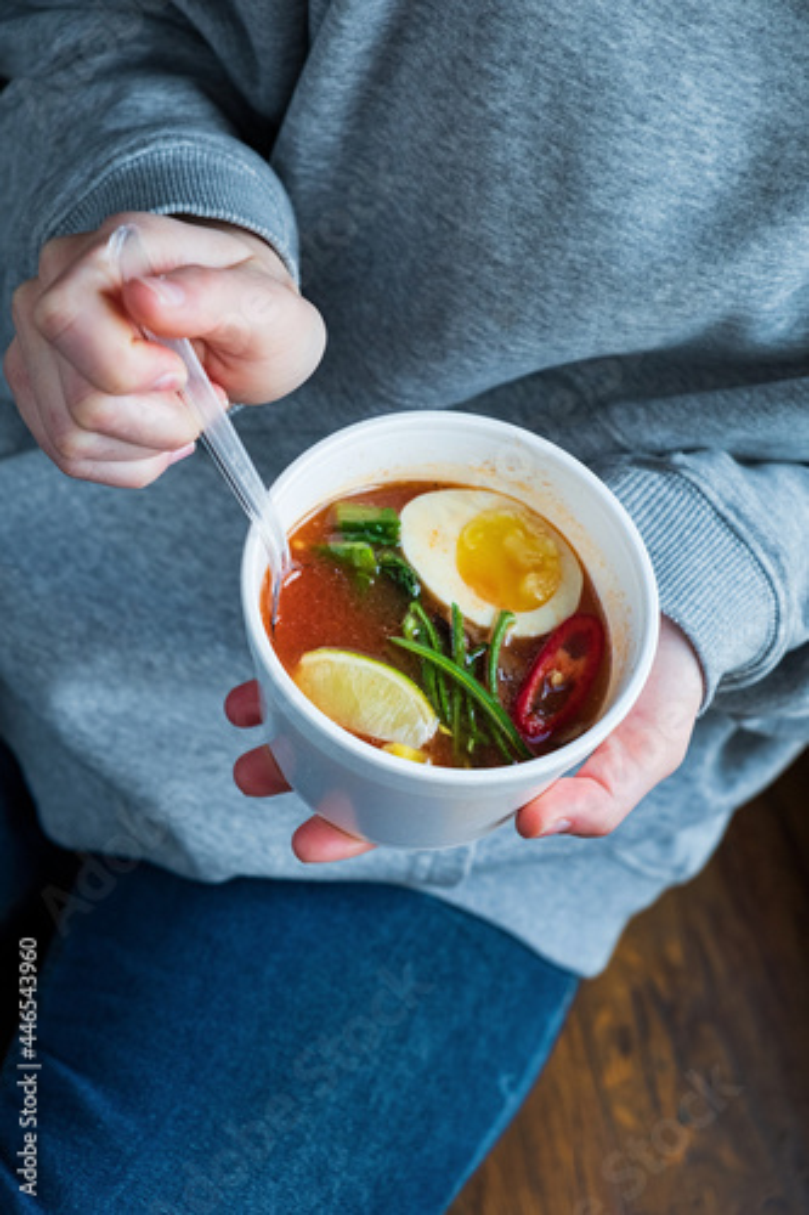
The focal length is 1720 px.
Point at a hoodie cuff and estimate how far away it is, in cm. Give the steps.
Pixel: (185, 193)
Opposite edges: (52, 207), (285, 193)
Span in pixels = sqrt((285 - 52)^2 + (207 - 193)^2) = 233 px
Real span ≈ 7.7 cm
Distance from the camera = focal length * real span / span in pixels = 1720 * 7.7 / 233 = 56.8 cm
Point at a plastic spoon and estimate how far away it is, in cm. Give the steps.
Pixel: (215, 424)
Opposite edges: (117, 229), (273, 623)
Span in pixels = sqrt((273 - 117)^2 + (623 - 229)^2) = 424 px
Real span ≈ 12.1 cm
Distance from the camera = focal length * real span / span in pixels = 1720 * 12.1 / 424 = 49.1 cm
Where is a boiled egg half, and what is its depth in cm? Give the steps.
Pixel: (491, 560)
Opposite edges: (402, 511), (576, 606)
Span in pixels = sqrt((576 - 402)^2 + (606 - 511)^2) = 198 px
Real span ≈ 6.2 cm
Distance from the camera = focal length * real span / span in pixels = 1720 * 6.2 / 198 = 53.9 cm
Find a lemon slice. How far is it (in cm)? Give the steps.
Pixel: (368, 696)
Opposite edges: (300, 662), (436, 730)
Span in pixels = sqrt((436 - 300)^2 + (730 - 662)^2) = 152 px
Real span ≈ 4.4 cm
Distance from the camera = focal length * real span / span in pixels = 1720 * 4.4 / 152 = 49.8 cm
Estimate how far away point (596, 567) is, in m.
0.533
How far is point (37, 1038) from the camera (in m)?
0.654
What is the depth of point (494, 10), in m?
0.551
